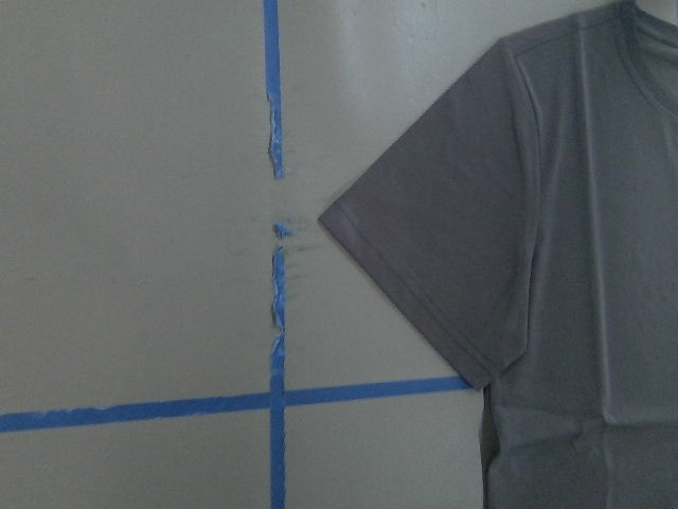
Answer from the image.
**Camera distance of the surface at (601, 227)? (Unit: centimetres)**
41 cm.

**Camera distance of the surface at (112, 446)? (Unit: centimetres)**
29 cm.

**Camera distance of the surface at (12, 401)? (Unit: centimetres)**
27 cm.

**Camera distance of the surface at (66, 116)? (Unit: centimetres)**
30 cm.

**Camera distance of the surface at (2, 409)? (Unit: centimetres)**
27 cm.

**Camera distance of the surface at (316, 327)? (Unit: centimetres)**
33 cm.

